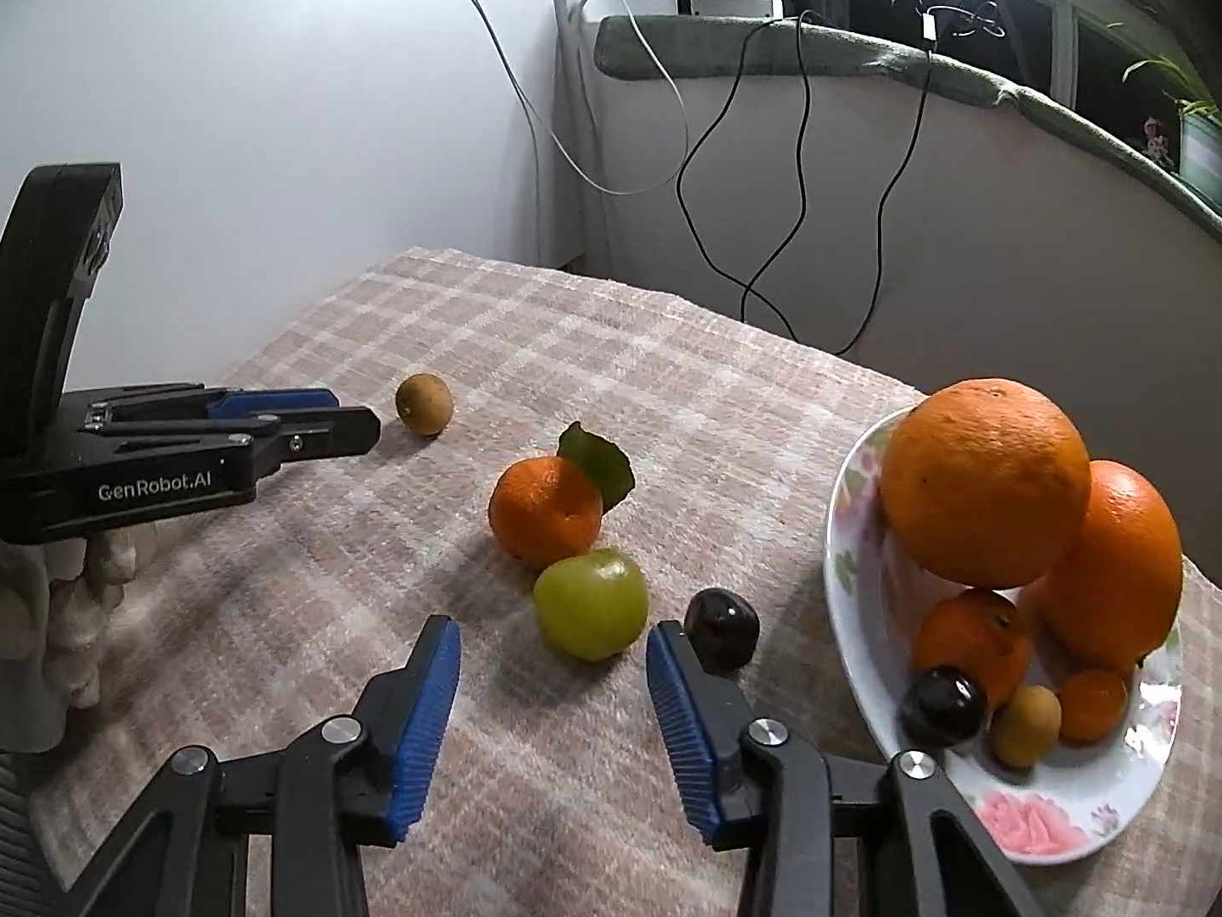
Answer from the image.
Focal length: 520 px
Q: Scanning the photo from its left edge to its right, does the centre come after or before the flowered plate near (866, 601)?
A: before
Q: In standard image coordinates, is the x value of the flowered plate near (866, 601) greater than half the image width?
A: yes
